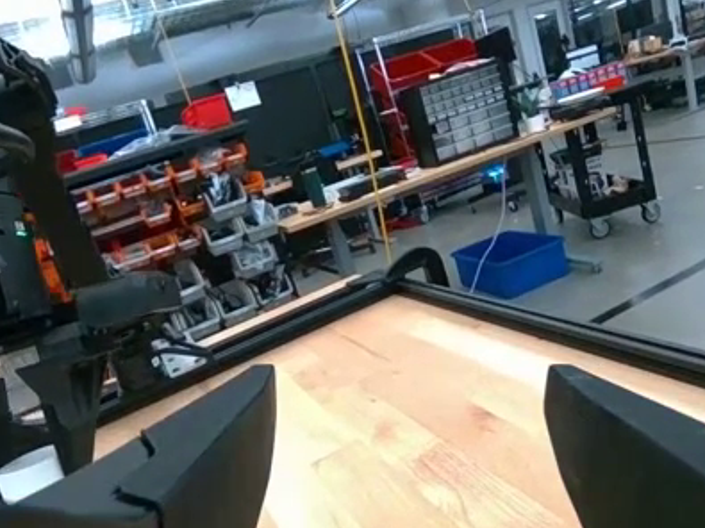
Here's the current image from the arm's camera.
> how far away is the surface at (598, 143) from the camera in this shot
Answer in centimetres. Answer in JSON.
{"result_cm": 339.8}
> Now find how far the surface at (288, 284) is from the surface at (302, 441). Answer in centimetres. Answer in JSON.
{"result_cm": 202.6}
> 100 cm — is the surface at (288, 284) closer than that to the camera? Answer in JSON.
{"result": false}
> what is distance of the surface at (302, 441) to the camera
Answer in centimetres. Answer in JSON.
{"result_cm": 50.4}
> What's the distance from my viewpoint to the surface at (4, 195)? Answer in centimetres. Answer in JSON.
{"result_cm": 29.0}
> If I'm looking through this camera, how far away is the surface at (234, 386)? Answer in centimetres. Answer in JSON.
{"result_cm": 9.3}
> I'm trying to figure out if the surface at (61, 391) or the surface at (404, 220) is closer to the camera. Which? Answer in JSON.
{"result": "surface at (61, 391)"}
